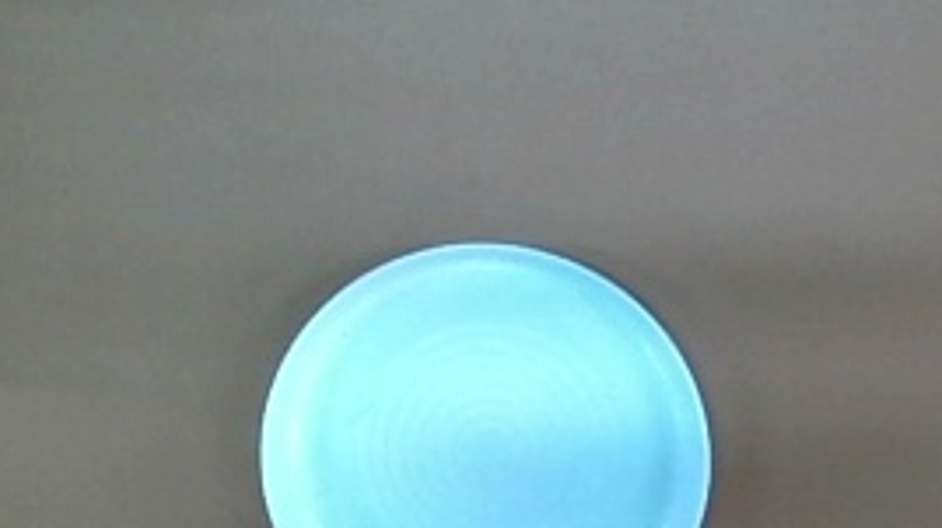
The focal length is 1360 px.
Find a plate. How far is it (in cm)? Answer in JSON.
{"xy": [481, 424], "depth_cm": 58.1}
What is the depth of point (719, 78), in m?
0.556
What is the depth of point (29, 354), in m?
0.575
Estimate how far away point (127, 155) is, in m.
0.559
